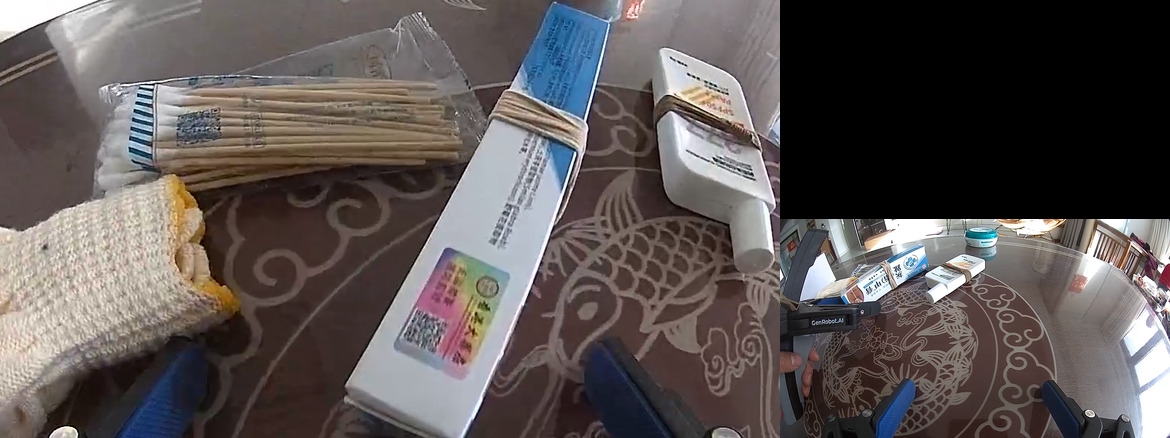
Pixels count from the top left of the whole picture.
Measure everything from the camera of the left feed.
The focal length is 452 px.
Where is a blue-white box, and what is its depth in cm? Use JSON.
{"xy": [482, 221], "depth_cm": 9.5}
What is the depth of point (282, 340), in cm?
12.3
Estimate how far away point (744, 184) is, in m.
0.13
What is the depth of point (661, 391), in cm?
7.9
